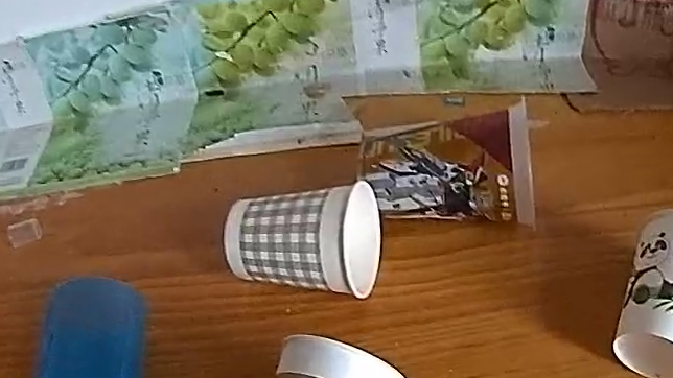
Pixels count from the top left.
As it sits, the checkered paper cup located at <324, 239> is 0.068 m tall.
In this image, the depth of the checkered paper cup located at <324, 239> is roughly 0.365 m.
